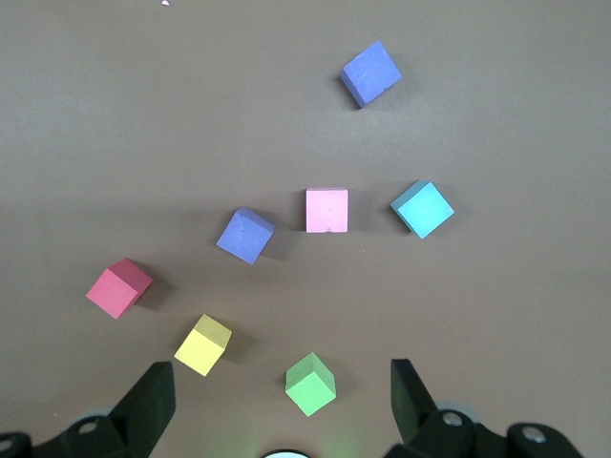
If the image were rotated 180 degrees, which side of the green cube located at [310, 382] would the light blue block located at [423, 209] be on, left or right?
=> Left
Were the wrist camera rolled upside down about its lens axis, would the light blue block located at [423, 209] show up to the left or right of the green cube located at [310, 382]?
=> Left
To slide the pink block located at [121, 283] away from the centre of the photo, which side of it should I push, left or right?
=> Right
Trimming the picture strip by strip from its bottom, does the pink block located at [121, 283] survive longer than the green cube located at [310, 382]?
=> Yes
